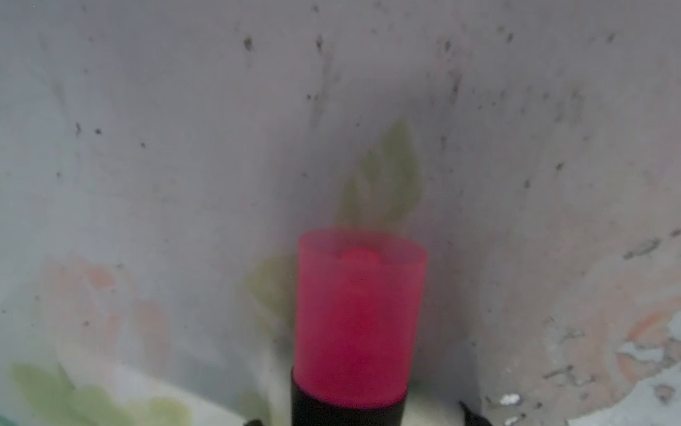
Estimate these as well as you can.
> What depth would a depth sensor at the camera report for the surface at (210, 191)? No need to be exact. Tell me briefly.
I'd estimate 8 cm.
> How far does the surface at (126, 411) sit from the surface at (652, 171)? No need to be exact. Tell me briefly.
Just about 15 cm.
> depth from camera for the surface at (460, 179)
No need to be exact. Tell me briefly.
I'd estimate 7 cm.
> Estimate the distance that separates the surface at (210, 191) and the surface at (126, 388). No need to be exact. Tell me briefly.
Around 6 cm, point to point.
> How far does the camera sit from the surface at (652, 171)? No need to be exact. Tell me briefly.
About 7 cm from the camera.
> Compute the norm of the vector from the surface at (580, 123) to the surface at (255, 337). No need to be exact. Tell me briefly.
~9 cm
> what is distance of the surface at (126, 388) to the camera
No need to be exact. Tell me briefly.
I'd say 10 cm.
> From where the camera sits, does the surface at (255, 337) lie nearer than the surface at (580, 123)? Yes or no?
No.
